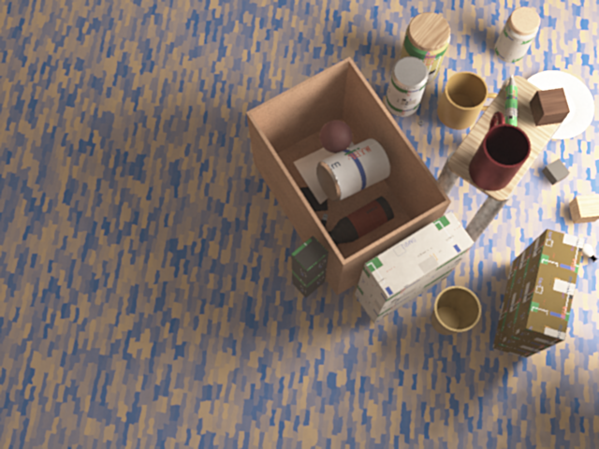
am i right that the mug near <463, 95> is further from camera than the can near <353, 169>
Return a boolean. true
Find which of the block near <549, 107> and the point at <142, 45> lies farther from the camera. the point at <142, 45>
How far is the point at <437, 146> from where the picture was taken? I'd estimate 1.43m.
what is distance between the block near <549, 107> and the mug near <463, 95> About 0.34m.
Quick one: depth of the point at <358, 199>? Maybe 1.40m.
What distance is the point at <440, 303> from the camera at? Approximately 1.30m.
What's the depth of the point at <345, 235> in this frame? Around 1.33m.
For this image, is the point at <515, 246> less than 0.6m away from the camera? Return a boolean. false
